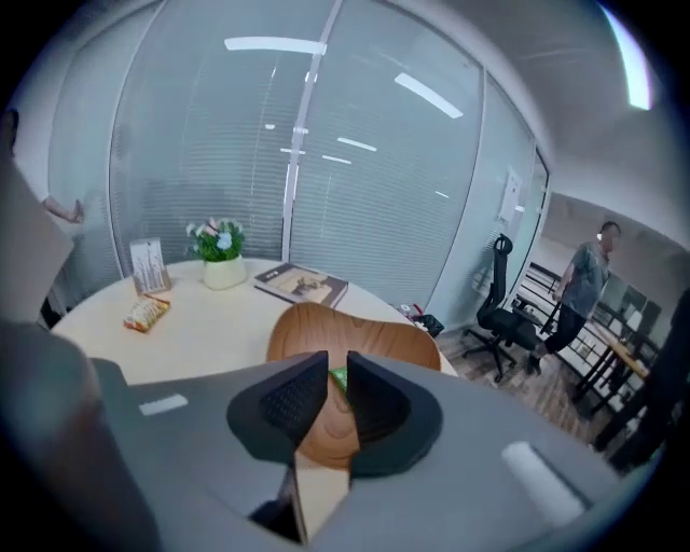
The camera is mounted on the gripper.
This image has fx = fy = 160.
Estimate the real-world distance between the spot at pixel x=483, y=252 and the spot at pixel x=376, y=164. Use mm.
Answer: About 1245 mm.
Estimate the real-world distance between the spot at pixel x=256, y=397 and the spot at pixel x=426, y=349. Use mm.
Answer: About 241 mm.
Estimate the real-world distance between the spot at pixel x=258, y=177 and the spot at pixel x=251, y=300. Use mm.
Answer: About 553 mm.
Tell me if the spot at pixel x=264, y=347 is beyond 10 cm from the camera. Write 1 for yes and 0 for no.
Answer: 1
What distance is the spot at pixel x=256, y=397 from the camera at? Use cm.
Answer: About 5.3 cm.
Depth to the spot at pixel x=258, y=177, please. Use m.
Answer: About 0.607 m.
